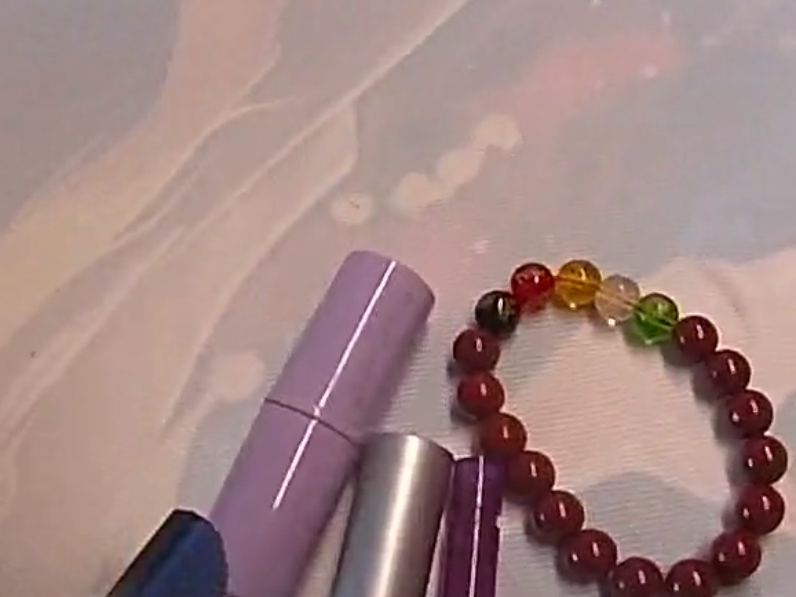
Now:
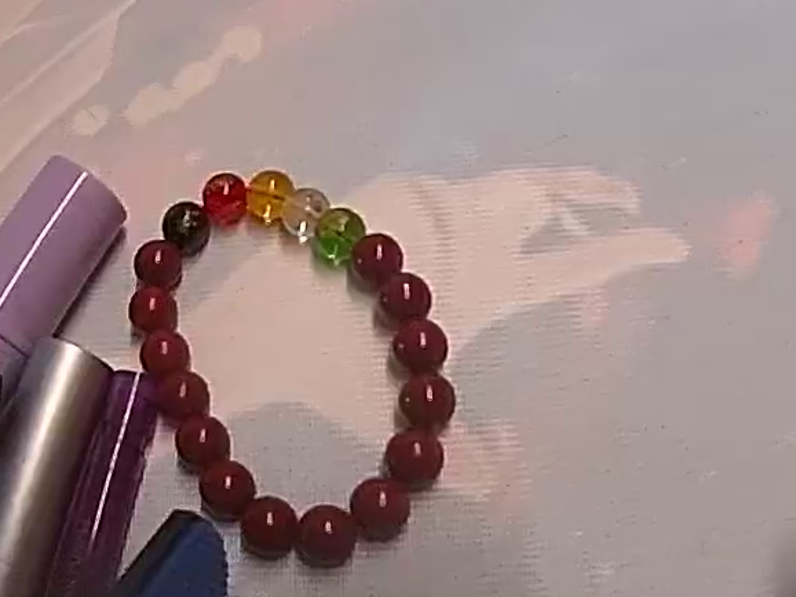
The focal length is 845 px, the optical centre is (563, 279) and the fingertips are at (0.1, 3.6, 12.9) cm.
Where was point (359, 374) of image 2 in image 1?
[692, 441]
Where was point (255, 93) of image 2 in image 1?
[527, 181]
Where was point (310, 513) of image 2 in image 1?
[676, 568]
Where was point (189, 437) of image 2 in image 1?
[549, 512]
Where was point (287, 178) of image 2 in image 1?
[593, 266]
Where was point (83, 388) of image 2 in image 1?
[430, 474]
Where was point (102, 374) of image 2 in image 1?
[444, 459]
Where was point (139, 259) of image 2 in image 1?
[458, 347]
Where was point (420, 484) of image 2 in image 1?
[767, 533]
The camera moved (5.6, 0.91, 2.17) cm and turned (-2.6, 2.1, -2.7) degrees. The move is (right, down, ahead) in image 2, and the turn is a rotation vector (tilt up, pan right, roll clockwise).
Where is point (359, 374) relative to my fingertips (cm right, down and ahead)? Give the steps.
In image 1: (692, 441)
Lens distortion: small
Corrected for the turn = (692, 441) rotated by (2.6, -2.1, 2.7) degrees = (653, 406)
Disparity in x = 653 - 359 = 294 px
Pixels from centre = 653 - 563 = 90 px
Depth = (focal length * move right - pixels from centre * move ahead) / disparity = (845 * 5.6 - 90 * 2.17) / 294 = (4732 - 195.3) / 294 = 4536.7 / 294 = 15.4 cm
Right of the camera = (x - centre x) * depth / focal length = (359 - 563) * 15.4 / 845 = -3.7 cm
Down from the camera = (y - centre y) * depth / focal length = (374 - 279) * 15.4 / 845 = 1.7 cm
From the fingertips = (right, down, depth) - fingertips = (-3.7, 1.7, 15.4) - (0.1, 3.6, 12.9) = (-3.8, -1.9, 2.5) cm
Between the fingers? no
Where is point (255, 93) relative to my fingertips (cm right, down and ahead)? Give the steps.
In image 1: (527, 181)
Lens distortion: too large to triangulate
Estimated depth ~ 18.1 cm
Right of the camera ~ -7.0 cm
Down from the camera ~ -4.3 cm
From the fingertips = (right, down, depth) - fingertips = (-7.0, -4.3, 18.1) - (0.1, 3.6, 12.9) = (-7.1, -7.9, 5.2) cm
Between the fingers? no
